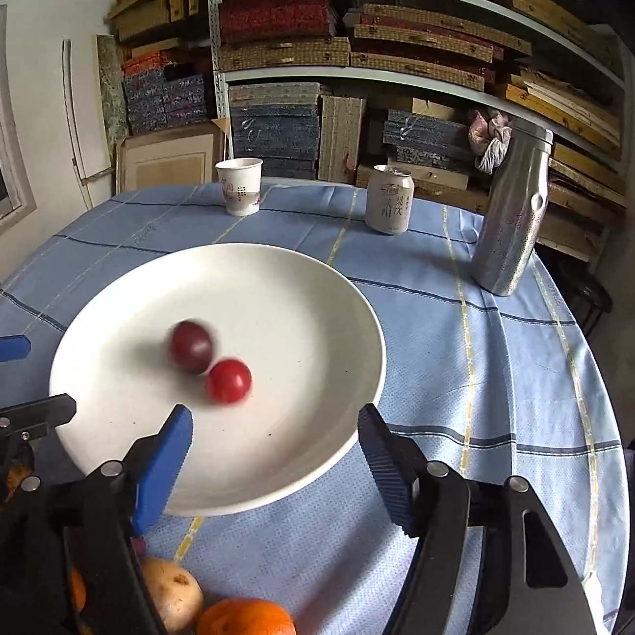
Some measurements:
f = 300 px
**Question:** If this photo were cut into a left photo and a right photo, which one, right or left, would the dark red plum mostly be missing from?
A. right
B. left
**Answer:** A

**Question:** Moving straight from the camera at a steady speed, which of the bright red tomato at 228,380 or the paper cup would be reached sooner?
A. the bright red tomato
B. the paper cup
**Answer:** A

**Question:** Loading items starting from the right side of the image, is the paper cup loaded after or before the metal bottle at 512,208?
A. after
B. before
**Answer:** A

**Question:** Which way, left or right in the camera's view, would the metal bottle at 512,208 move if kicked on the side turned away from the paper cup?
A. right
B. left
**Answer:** B

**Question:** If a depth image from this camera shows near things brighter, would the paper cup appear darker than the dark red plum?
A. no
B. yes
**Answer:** B

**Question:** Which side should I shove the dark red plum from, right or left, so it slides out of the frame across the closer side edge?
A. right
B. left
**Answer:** A

